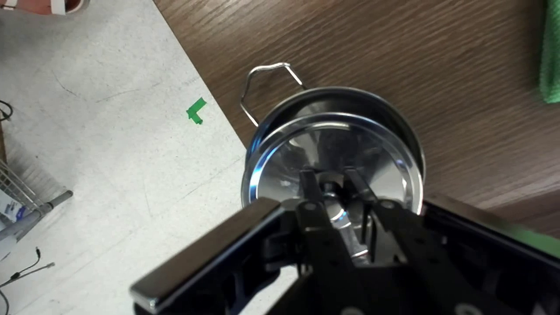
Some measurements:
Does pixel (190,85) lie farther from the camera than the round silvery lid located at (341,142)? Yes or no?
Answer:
yes
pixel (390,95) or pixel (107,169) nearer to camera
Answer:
pixel (390,95)
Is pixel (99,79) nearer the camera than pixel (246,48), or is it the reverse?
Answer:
pixel (246,48)
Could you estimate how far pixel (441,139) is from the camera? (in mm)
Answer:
approximately 193 mm
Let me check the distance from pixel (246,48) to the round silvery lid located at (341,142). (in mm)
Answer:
approximately 80 mm
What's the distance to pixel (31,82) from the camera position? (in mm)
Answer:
approximately 1012 mm
